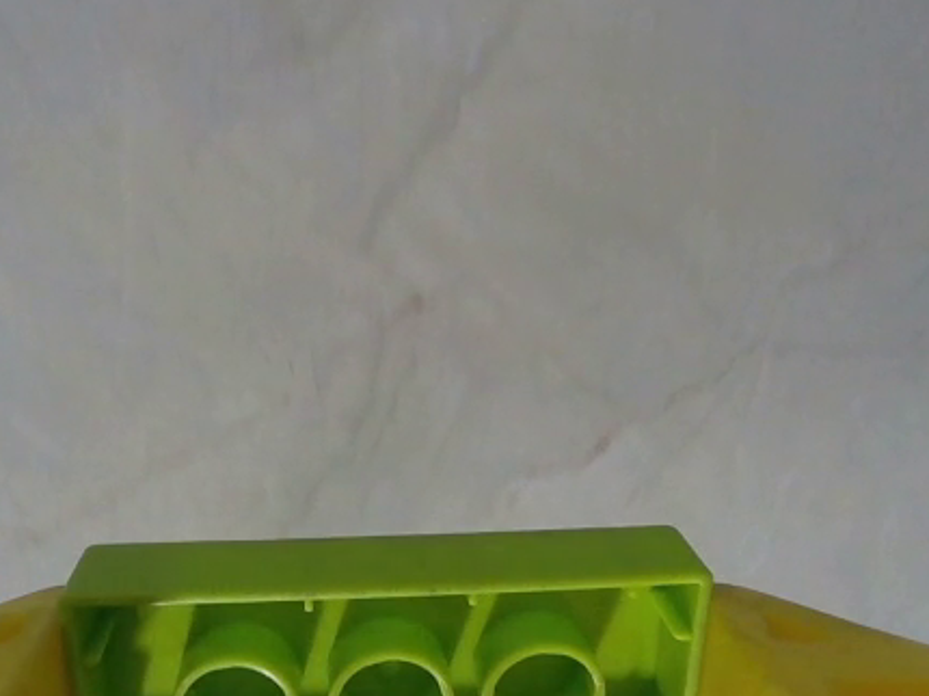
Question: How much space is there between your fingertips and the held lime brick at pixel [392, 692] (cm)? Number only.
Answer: 0.5

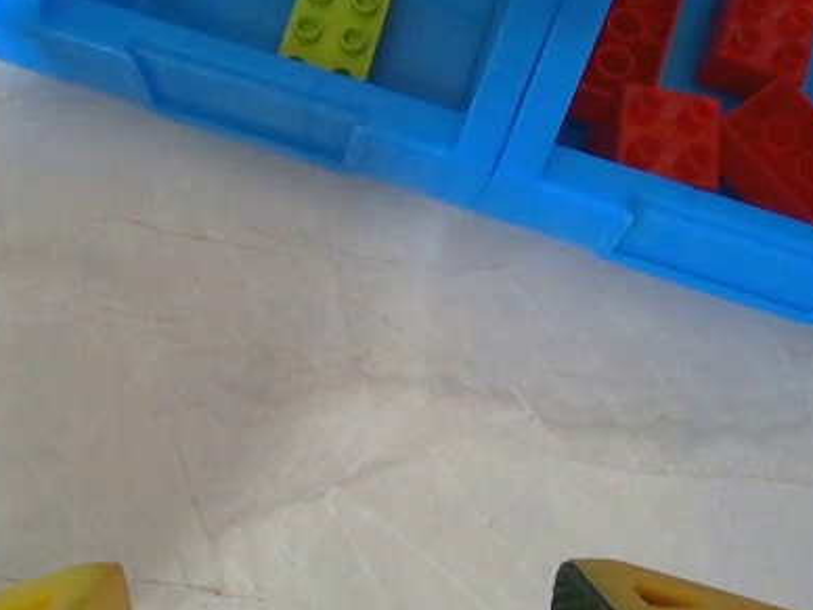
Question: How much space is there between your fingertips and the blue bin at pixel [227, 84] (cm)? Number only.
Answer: 18.0

